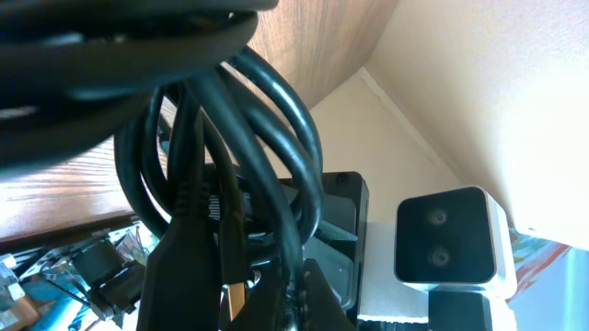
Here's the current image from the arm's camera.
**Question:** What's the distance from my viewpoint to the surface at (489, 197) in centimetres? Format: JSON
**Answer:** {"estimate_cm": 12.2}

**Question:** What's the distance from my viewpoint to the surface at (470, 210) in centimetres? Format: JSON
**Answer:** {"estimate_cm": 12.3}

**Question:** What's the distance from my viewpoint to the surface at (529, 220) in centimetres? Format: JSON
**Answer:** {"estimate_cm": 86.8}

